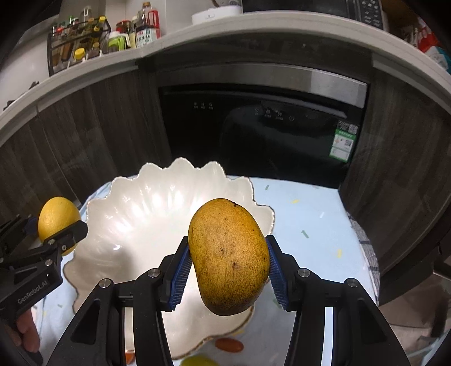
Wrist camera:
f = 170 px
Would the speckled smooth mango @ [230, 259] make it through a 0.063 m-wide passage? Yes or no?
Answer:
yes
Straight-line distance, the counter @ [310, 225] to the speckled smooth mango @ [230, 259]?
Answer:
approx. 0.210 m
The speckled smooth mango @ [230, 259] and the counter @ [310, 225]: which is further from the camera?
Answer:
the counter
